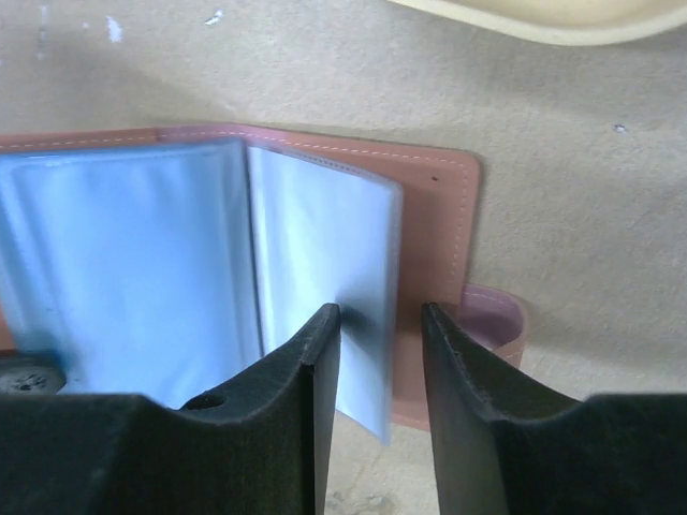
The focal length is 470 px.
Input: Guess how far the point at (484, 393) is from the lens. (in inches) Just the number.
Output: 3.0
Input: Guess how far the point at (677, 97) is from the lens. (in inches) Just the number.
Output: 4.2
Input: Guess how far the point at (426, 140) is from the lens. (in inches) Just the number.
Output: 5.2
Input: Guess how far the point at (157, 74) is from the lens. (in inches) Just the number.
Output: 6.0
